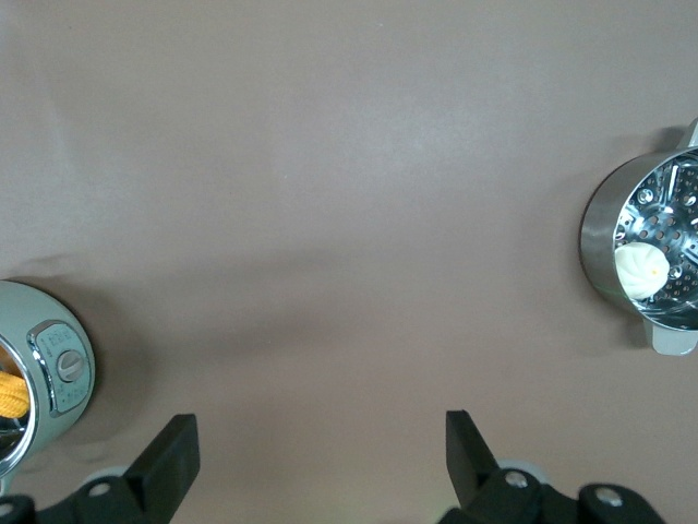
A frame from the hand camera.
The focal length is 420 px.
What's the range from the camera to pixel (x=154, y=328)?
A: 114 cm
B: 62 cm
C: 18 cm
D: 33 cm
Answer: B
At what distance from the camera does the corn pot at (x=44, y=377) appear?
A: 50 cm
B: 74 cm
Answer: A
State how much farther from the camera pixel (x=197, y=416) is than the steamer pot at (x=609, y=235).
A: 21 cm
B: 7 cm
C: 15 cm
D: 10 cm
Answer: D
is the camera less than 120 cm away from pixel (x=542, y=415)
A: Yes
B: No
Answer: A
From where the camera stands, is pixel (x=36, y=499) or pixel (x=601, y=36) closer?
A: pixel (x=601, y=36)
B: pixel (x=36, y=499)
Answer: A
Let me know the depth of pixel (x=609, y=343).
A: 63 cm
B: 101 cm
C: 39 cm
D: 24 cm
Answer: A
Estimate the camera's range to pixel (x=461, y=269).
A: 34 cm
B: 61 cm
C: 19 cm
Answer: B
